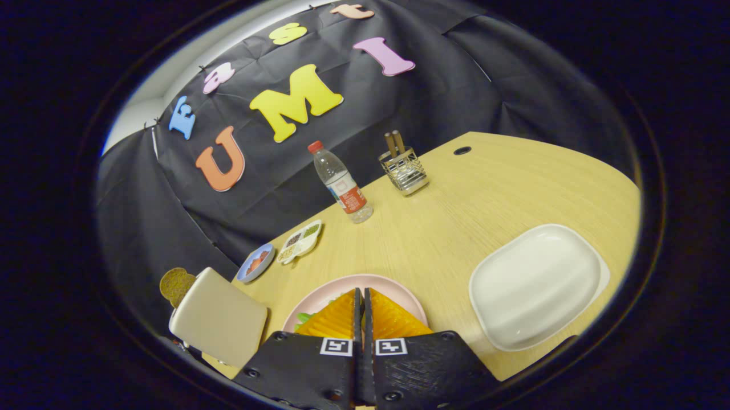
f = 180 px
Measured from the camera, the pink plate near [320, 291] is 25 centimetres away.
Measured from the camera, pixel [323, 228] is 57 centimetres away.
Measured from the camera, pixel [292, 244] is 53 centimetres away.
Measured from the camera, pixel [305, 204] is 82 centimetres away.
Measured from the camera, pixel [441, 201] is 35 centimetres away.
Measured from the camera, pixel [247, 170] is 72 centimetres away.
